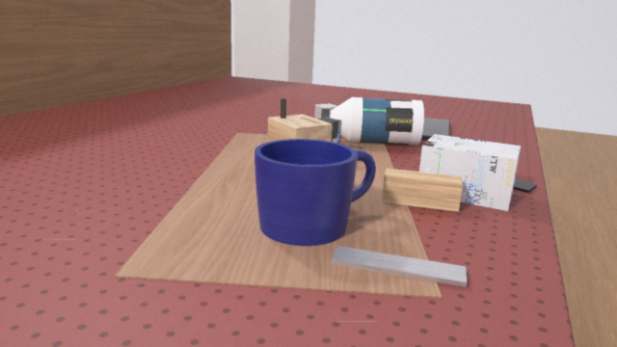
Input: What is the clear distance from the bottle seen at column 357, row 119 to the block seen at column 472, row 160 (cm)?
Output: 12.8
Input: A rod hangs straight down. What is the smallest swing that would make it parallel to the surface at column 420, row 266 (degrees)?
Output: 90
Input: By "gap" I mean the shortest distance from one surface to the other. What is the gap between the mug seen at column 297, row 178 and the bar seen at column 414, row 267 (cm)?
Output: 1.3
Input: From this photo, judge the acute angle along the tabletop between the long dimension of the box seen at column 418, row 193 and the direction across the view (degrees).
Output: 14
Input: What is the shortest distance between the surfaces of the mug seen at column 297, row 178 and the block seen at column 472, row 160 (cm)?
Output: 7.6
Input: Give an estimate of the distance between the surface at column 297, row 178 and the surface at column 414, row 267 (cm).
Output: 11.1
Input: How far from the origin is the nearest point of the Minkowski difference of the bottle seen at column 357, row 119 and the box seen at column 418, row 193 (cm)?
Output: 19.4
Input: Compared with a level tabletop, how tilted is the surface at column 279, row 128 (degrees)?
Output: 89
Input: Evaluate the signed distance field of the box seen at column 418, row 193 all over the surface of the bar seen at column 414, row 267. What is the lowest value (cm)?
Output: 11.9
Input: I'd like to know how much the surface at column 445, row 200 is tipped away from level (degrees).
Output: 90
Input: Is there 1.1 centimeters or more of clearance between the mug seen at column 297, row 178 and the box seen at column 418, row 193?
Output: Yes.
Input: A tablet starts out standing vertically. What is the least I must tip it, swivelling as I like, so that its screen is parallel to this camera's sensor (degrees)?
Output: 18
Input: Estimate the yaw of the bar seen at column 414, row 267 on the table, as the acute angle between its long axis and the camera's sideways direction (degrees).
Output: 16
